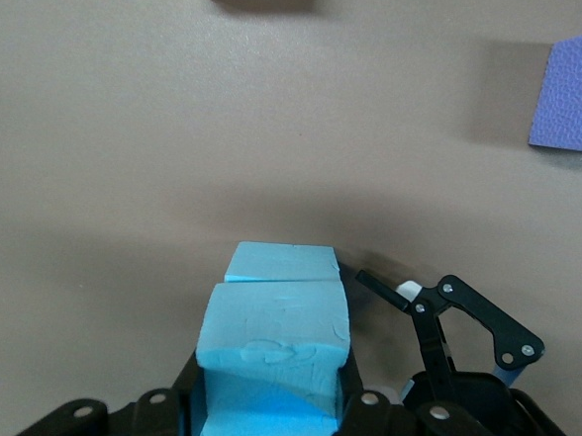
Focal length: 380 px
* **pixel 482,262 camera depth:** 25.3 centimeters.
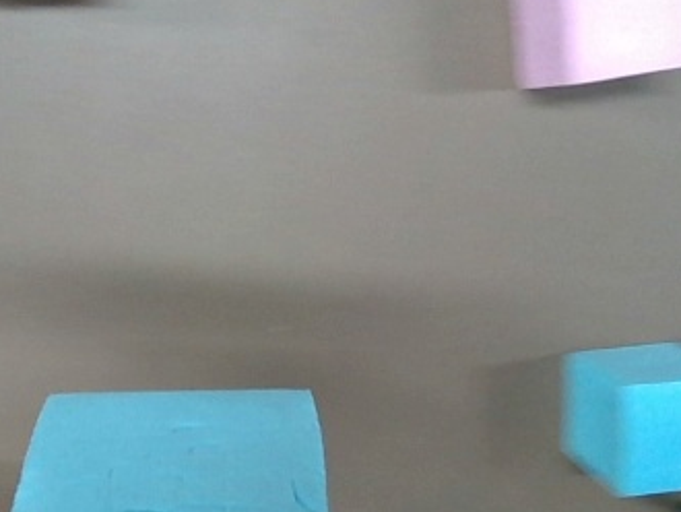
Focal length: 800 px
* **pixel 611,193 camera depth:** 45.3 centimeters.
